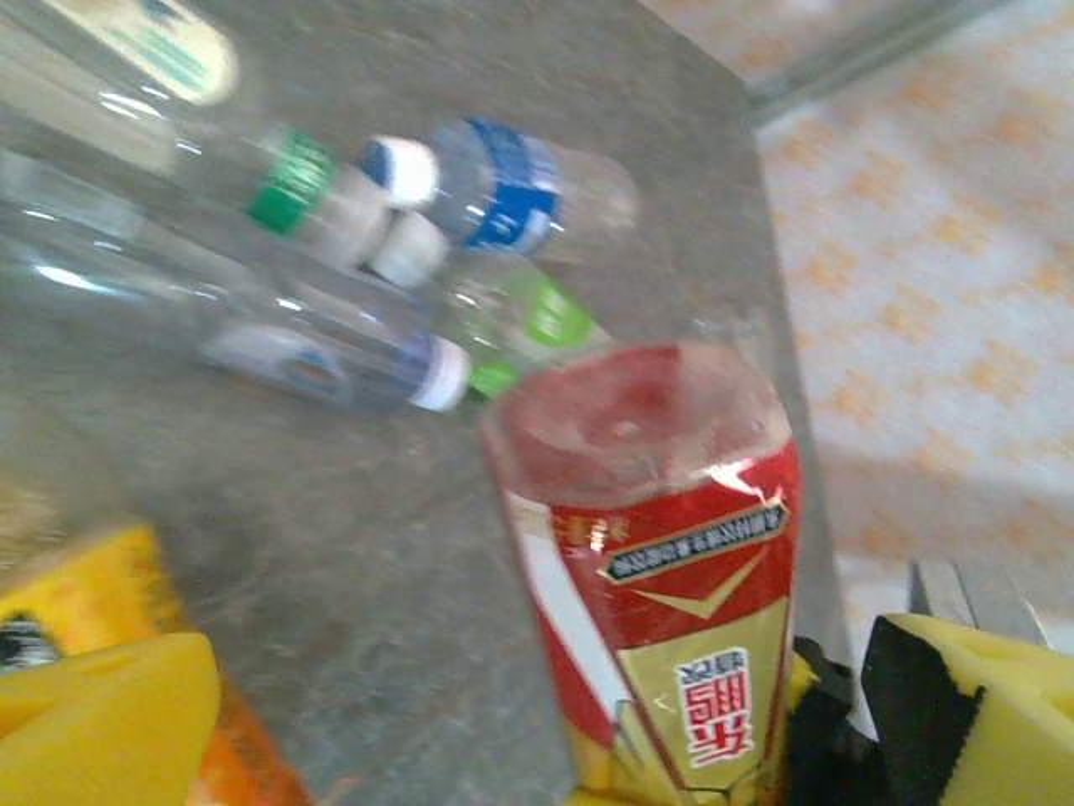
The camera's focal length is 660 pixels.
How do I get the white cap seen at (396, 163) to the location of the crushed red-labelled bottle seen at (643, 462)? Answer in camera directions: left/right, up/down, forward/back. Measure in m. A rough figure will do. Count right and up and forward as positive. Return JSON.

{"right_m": 0.08, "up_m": -0.11, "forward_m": -0.15}

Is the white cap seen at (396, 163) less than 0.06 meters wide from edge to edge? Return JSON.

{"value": true}

